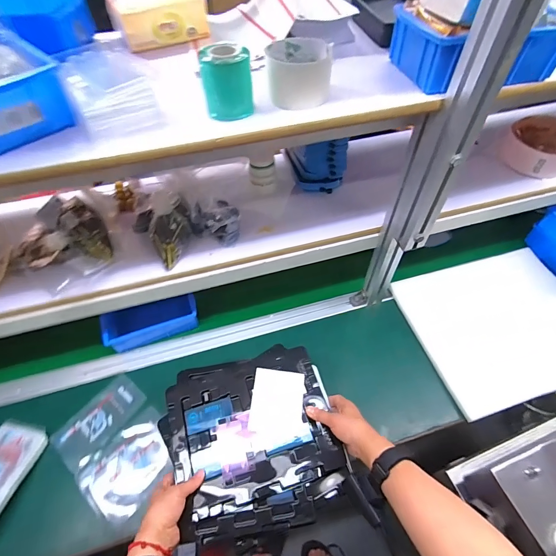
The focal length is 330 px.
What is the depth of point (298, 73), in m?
0.394
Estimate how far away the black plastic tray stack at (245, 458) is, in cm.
58.6
